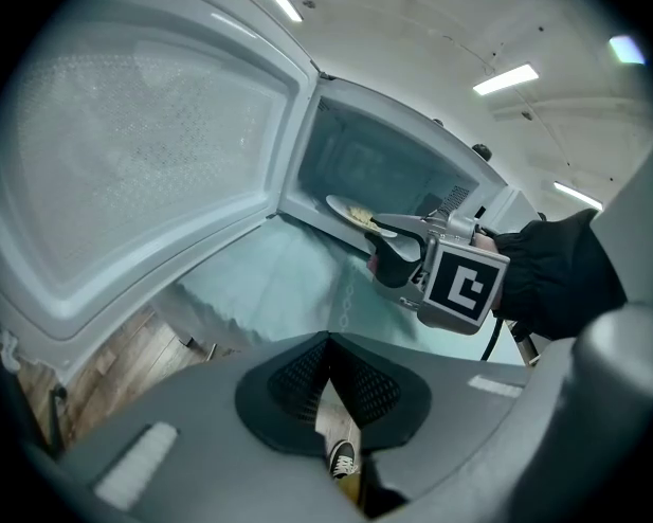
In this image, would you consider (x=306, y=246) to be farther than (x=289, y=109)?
Yes

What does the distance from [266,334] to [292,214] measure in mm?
213

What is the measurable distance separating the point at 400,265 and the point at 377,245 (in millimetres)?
44

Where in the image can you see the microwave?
(385,155)

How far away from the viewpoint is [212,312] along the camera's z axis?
0.142 m

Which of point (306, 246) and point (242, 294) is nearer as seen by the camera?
point (242, 294)

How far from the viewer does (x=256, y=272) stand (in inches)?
7.60

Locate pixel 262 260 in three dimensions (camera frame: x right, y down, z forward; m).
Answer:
(-0.087, 0.000, 0.211)

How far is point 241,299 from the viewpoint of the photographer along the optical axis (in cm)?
16.2

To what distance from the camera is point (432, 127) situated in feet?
0.494

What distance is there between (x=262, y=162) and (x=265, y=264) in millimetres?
141

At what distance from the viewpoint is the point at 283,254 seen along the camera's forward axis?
23.4cm

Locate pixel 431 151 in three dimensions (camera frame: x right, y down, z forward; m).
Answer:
(0.150, -0.156, 0.174)

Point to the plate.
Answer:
[347,206]

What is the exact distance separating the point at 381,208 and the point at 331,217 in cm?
23.7

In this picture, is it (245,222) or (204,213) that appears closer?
(204,213)

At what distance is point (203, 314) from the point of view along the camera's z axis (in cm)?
14.1

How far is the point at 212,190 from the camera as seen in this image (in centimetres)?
14.4

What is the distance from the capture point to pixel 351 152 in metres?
0.405
